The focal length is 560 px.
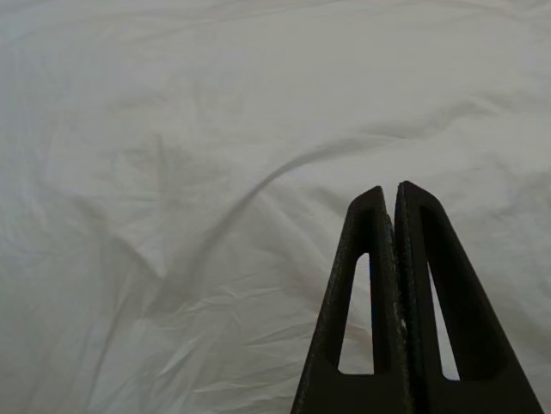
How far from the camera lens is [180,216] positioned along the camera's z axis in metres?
0.442

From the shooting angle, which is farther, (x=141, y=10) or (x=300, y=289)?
(x=141, y=10)

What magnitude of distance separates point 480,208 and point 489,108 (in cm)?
8.3

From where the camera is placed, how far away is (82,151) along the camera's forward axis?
46.6cm

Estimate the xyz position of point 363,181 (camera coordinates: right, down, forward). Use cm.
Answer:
(6.5, -1.9, 41.4)

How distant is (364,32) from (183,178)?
0.648ft

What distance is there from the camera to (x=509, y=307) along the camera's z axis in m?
0.417

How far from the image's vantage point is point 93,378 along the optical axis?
0.490m

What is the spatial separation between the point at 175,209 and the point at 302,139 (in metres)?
0.111

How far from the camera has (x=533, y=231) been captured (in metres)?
0.407

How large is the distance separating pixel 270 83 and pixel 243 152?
0.065 metres

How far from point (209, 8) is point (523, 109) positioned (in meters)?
0.304

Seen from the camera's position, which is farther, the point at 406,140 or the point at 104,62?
the point at 104,62

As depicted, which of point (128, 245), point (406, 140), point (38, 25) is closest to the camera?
point (406, 140)

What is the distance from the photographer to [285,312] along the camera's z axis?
0.451 m

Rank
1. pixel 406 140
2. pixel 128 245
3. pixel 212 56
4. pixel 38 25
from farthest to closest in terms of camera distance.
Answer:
pixel 38 25 → pixel 212 56 → pixel 128 245 → pixel 406 140

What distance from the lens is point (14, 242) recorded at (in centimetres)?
47.0

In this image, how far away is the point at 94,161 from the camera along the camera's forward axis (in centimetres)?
46.1

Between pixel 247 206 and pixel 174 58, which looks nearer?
pixel 247 206

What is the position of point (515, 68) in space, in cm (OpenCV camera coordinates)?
(19.8, -11.5, 44.8)

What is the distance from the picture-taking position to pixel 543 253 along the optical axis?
0.408 m

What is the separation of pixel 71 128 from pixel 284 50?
0.601 feet

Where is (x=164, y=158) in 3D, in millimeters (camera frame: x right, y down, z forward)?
(-83, -37, 447)
